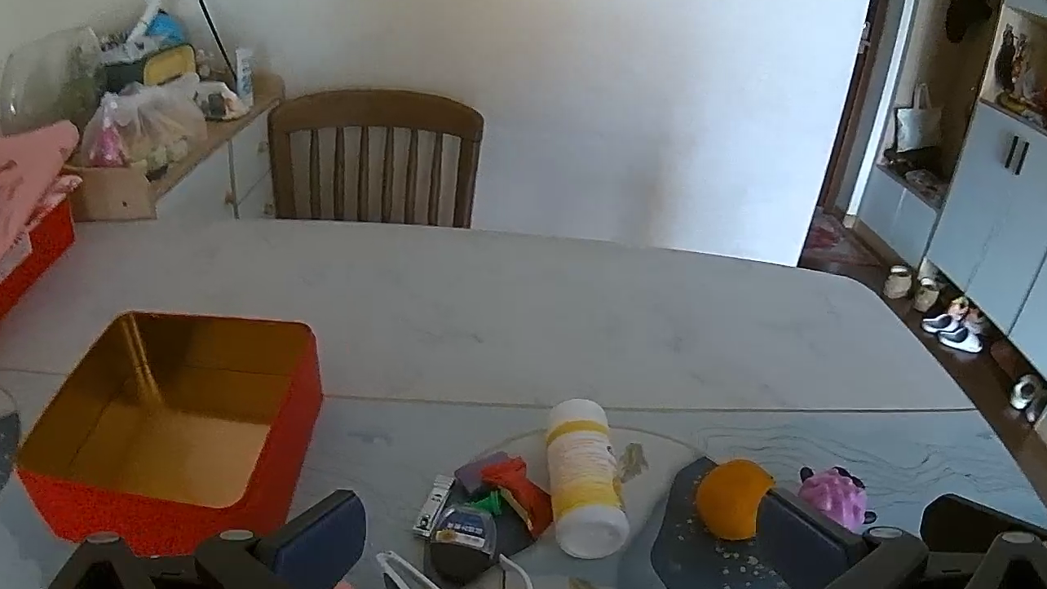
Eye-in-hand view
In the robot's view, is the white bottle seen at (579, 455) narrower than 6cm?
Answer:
yes
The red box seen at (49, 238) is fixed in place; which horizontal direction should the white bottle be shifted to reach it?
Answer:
left
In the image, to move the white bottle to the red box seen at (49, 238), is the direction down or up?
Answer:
up
